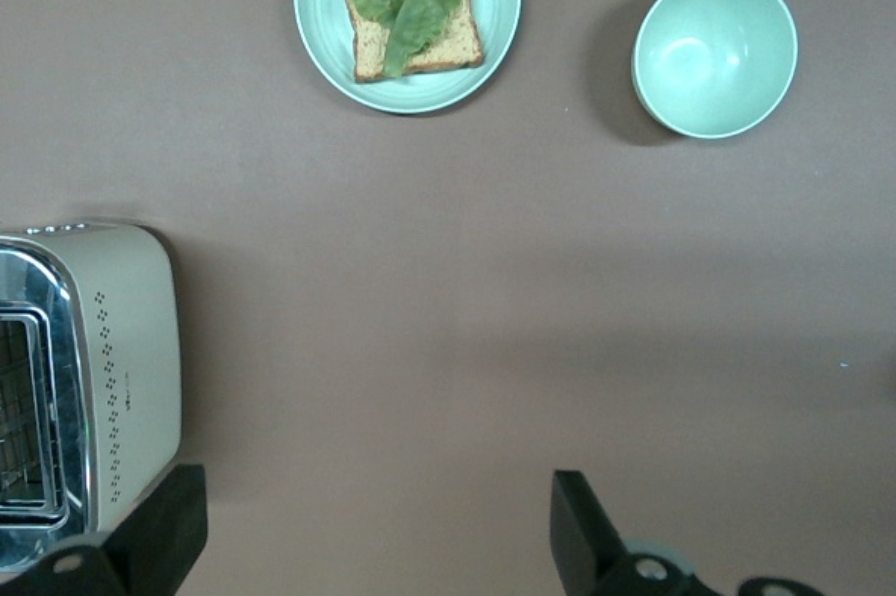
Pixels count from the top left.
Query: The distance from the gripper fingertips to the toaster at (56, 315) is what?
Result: ~337 millimeters
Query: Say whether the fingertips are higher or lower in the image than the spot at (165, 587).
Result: higher
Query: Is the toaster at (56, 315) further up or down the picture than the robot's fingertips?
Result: up
